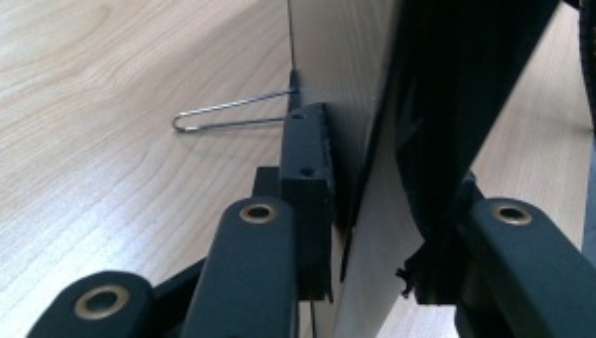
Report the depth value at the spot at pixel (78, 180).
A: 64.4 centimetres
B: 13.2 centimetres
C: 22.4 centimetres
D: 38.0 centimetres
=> C
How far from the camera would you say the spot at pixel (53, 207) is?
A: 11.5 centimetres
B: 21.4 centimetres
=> B
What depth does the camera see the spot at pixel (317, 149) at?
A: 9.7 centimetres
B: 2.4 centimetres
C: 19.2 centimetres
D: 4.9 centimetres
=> A
